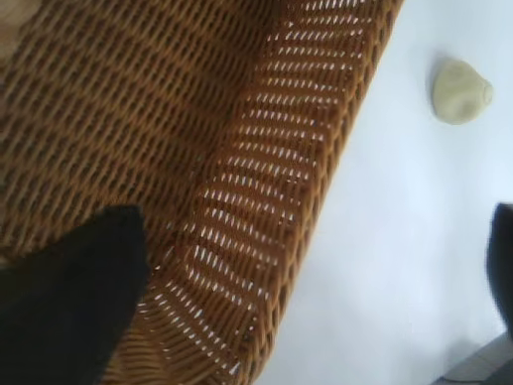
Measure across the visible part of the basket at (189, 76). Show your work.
Actual size ≈ 16.2 cm
Opposite edges: (10, 57), (330, 177)
Size in pixels = √((330 − 10)² + (177 − 57)²) = 342 px
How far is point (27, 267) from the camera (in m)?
0.09
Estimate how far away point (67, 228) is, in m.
0.26
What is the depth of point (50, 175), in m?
0.25
